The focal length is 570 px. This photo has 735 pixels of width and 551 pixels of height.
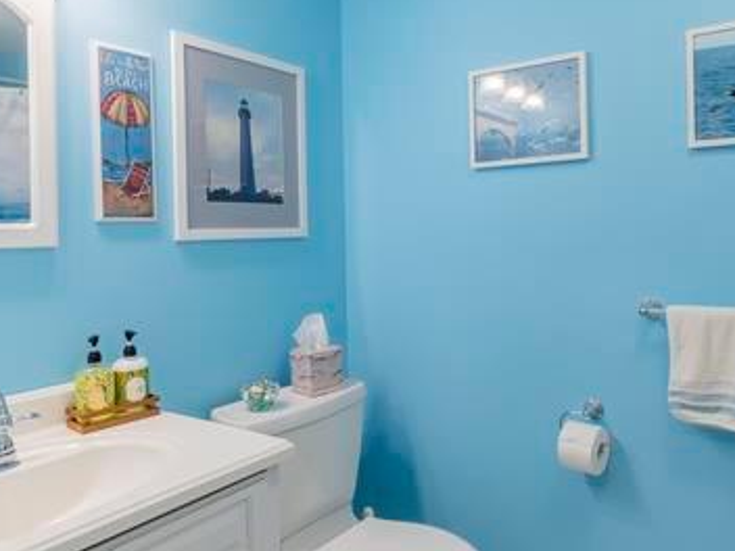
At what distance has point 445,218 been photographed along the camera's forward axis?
190cm

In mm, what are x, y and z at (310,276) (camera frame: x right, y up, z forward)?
(-181, 3, 2055)

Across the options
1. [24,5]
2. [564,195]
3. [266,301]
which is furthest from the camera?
[266,301]

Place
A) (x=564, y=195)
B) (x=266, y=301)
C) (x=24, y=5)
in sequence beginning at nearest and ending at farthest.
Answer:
(x=24, y=5) < (x=564, y=195) < (x=266, y=301)

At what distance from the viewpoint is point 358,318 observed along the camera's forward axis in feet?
7.11

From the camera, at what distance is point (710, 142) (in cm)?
134

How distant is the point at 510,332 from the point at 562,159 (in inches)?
22.2

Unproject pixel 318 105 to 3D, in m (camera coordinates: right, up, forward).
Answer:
(-0.16, 0.61, 2.05)

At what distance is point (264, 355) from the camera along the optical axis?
6.23 feet

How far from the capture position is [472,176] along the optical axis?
71.4 inches

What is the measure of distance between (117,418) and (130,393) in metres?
0.06

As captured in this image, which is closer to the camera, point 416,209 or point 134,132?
point 134,132

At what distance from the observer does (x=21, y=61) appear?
139 cm

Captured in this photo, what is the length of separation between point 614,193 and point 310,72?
1125mm

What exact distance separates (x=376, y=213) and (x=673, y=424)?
1.18 meters

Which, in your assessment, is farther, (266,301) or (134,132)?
(266,301)

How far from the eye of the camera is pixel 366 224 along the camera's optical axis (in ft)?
6.96

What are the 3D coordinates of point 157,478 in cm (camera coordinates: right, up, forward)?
(-36, -36, 116)

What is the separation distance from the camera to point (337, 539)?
64.3 inches

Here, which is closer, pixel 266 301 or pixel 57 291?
pixel 57 291

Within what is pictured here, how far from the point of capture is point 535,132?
5.43 ft

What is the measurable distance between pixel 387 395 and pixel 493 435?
1.41 feet

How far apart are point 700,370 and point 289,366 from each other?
4.04 feet
